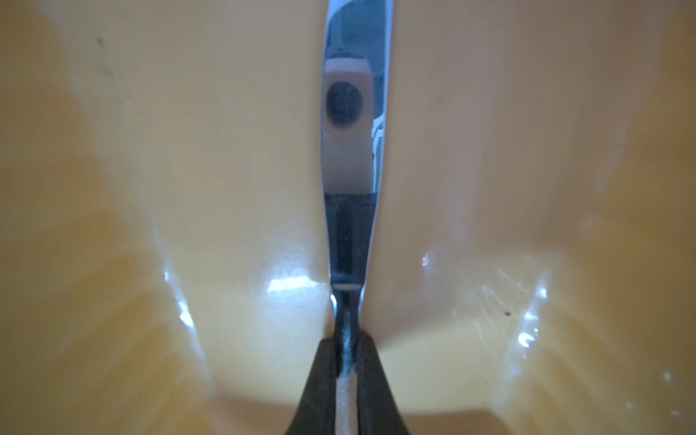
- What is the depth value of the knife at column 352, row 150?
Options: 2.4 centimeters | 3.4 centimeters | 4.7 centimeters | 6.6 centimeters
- 6.6 centimeters
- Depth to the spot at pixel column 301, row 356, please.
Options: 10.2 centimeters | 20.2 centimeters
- 10.2 centimeters
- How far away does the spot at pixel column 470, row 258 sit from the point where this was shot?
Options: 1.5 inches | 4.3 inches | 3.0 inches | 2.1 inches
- 3.0 inches
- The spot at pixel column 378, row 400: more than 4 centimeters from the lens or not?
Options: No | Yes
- Yes
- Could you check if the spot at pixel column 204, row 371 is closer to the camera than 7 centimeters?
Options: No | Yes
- No
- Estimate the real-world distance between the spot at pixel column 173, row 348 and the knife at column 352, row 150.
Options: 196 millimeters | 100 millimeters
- 100 millimeters
